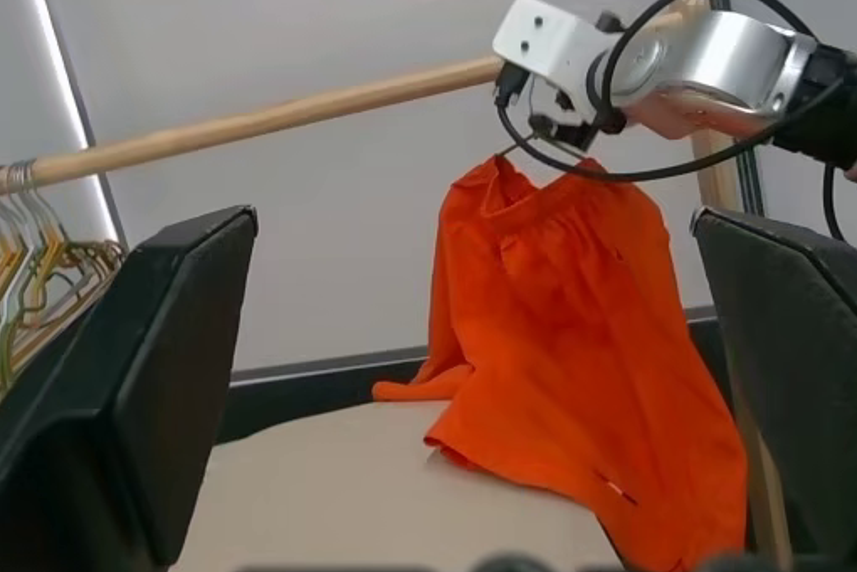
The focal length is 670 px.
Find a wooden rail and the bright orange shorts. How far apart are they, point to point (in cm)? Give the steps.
Wooden rail: at (294, 111), depth ≈ 65.0 cm
Bright orange shorts: at (573, 355), depth ≈ 60.4 cm
Difference across the image ≈ 34.8 cm
Depth difference = 65.0 - 60.4 = 4.6 cm
Straight-line distance = sqrt(difference across the image^2 + depth difference^2) = sqrt(34.8^2 + 4.6^2) = 35.1 cm
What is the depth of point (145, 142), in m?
0.652
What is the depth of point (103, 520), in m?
0.068
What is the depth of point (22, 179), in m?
0.628
